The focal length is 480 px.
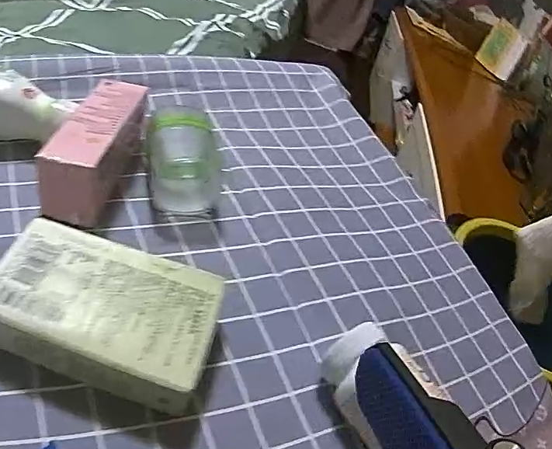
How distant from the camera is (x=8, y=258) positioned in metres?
0.219

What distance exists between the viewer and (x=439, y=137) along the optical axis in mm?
1005

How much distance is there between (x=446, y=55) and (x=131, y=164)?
5.107ft

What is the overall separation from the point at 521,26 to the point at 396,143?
1102mm

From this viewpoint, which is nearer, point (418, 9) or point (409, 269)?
point (409, 269)

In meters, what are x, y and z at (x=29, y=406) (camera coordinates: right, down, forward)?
(-0.114, 0.090, 0.196)

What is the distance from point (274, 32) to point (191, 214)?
3.431ft

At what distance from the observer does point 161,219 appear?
32.0 centimetres

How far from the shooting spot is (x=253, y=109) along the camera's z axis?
17.96 inches

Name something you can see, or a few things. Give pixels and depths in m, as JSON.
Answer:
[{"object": "pale green box", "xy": [100, 316], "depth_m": 0.213}]

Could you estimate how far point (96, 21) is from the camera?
953mm

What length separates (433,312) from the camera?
332mm

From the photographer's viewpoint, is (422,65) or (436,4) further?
(436,4)

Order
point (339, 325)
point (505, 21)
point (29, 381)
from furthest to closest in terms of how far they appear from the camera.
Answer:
point (505, 21) > point (339, 325) > point (29, 381)

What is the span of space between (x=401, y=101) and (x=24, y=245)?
4.827 feet

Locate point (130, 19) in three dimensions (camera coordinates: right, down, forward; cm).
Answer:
(-31.4, -47.2, 98.6)

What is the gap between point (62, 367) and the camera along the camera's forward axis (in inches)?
8.26

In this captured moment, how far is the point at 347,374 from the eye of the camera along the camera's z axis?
0.783 feet
